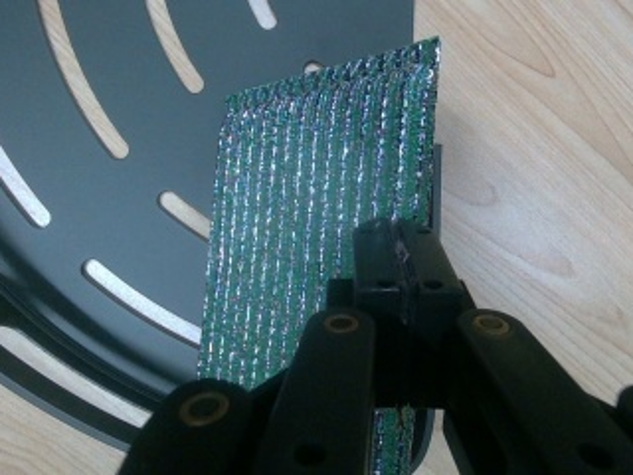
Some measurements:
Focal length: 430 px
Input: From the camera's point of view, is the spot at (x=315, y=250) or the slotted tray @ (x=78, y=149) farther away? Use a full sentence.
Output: When the slotted tray @ (x=78, y=149) and the spot at (x=315, y=250) are compared by camera distance, the farther is the slotted tray @ (x=78, y=149).
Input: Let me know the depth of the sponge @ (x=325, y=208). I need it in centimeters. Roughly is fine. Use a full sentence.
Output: From the lens, the sponge @ (x=325, y=208) is about 14 cm away.
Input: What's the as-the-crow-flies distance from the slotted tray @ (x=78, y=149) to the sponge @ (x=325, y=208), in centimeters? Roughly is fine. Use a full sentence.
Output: The slotted tray @ (x=78, y=149) and the sponge @ (x=325, y=208) are 11 cm apart.
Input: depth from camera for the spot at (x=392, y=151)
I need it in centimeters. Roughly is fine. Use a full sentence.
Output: The spot at (x=392, y=151) sits 12 cm from the camera.
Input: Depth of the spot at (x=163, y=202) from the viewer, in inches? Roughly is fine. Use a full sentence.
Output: Measured from the camera, the spot at (x=163, y=202) is 7 in away.
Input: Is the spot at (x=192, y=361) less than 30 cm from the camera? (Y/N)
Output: Y
